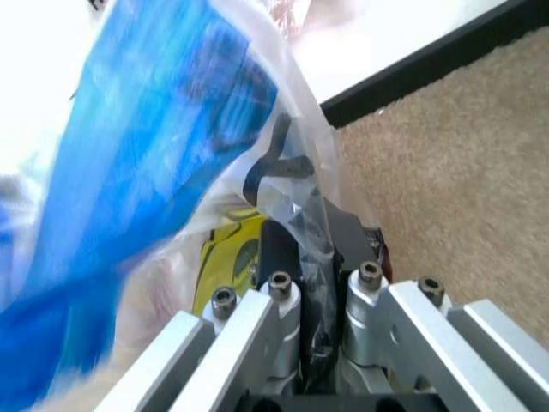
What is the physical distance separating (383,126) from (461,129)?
10.4cm

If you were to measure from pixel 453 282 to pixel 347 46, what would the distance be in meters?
0.26

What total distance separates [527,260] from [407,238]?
116 millimetres

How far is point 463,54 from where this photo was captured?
37.9 centimetres

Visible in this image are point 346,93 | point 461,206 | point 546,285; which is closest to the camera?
point 546,285

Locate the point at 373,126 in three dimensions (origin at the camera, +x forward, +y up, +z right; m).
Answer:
(0.438, 0.097, 0.161)

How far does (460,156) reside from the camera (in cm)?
35.3

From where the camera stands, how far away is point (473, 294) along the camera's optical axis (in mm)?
298

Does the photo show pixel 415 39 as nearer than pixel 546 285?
No

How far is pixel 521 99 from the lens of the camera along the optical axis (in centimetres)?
33.7

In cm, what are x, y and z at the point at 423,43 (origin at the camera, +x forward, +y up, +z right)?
(37.3, 16.7, 20.5)

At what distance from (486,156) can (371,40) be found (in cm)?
18.1

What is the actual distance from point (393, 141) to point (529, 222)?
175mm

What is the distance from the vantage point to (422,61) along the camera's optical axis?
388 millimetres

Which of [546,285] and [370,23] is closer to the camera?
[546,285]

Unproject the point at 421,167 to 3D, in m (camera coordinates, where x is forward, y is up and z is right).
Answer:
(0.376, 0.041, 0.204)

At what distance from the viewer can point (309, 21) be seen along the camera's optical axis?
0.35 meters

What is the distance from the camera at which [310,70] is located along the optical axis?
40.1 cm

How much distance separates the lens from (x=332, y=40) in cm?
36.9

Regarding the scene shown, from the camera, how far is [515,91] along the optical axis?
0.34 metres

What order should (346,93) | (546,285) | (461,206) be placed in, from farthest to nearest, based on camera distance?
(346,93)
(461,206)
(546,285)

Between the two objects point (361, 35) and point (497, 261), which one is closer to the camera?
point (497, 261)

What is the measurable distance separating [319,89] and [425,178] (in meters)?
0.18
